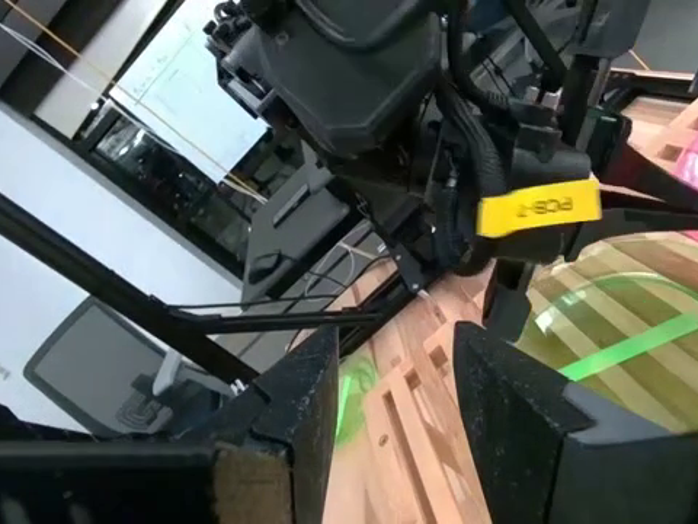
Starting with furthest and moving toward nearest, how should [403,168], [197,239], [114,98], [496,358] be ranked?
[197,239] > [114,98] > [403,168] > [496,358]

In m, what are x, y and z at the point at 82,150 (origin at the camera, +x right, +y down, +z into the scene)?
(-2.033, -0.849, 3.589)

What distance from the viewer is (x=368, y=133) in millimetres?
181

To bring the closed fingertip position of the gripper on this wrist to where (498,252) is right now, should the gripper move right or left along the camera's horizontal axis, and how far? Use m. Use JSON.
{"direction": "right", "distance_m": 0.051}

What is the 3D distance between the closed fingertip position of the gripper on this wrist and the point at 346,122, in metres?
0.104

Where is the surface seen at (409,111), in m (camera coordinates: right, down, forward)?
(0.023, -0.058, 0.182)

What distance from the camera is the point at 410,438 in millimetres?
331

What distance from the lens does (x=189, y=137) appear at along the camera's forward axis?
135.39 inches

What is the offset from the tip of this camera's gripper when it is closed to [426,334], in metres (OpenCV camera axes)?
(0.100, 0.084, 0.566)

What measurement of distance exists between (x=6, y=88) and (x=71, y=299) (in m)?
1.729

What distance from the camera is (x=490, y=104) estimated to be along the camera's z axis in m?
0.194

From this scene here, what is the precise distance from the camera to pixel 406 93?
0.177 m

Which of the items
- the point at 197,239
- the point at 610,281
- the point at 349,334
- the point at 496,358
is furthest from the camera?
the point at 197,239

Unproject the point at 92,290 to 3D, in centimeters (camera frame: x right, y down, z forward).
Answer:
(-36.8, 4.1, 67.6)

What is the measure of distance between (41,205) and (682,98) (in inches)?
145.28

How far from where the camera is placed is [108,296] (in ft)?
2.240

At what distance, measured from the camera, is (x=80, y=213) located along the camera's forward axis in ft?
11.095

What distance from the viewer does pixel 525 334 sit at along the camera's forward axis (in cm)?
31.7

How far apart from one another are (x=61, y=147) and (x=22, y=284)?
1.194m

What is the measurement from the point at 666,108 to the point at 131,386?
204.3 centimetres

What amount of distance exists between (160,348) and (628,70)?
190.7 cm

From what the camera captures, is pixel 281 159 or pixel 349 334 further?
pixel 281 159

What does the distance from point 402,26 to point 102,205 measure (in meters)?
3.800

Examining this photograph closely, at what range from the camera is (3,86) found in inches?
132.20

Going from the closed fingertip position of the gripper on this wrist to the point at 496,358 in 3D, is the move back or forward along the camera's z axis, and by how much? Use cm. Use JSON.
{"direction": "back", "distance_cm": 2.5}

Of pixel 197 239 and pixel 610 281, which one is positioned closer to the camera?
pixel 610 281

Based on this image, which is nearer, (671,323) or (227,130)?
(671,323)
